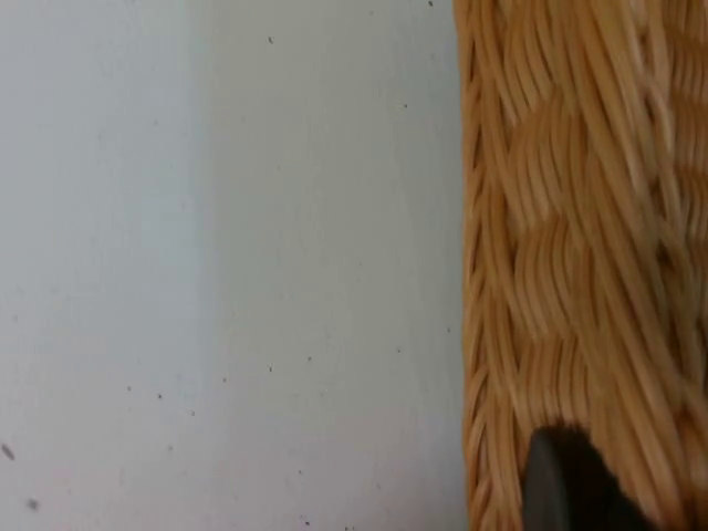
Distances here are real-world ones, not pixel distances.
Input: Please determine how far apart pixel (253,267) and pixel (22,476) are. Roughly is fine.
Output: 7 centimeters.
Input: How far is pixel (18,35) located from pixel (104,143)? Roughly is fine.
Output: 3 centimeters.
Input: Tell me the distance from the viewpoint to pixel (253,267). Roughly is fine.
Output: 18 centimeters.
Input: Quick sanity check: pixel (154,226) more than 30 centimeters out from the camera?
Output: No.
Input: Checking: how far is pixel (104,143) from my camera right now? Roughly is fine.
Output: 17 centimeters.
Input: How much distance separates the camera from pixel (96,321)? Roughly is fine.
Output: 15 centimeters.
Input: Checking: how far is pixel (96,321) from pixel (55,168)? Roughly is fine.
Output: 4 centimeters.
